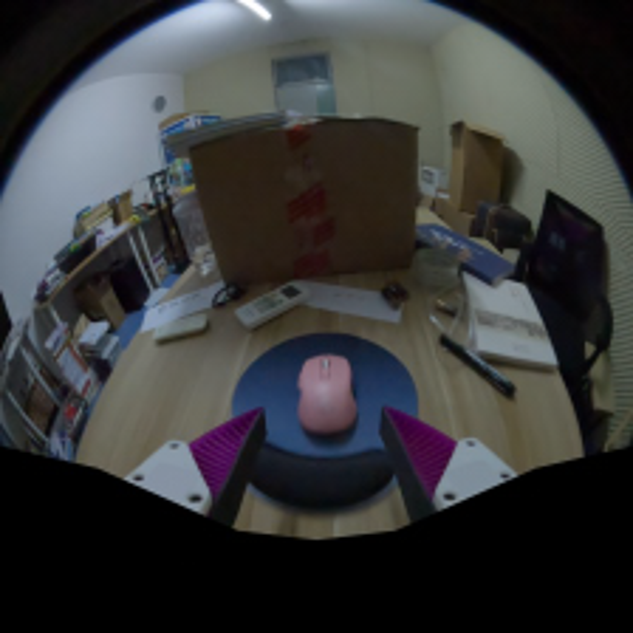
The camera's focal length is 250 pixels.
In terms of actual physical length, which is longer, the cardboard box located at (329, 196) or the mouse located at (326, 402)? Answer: the cardboard box
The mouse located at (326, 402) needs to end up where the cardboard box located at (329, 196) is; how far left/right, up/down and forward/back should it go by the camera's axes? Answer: right: 0.5 in / up: 12.0 in / forward: 6.3 in
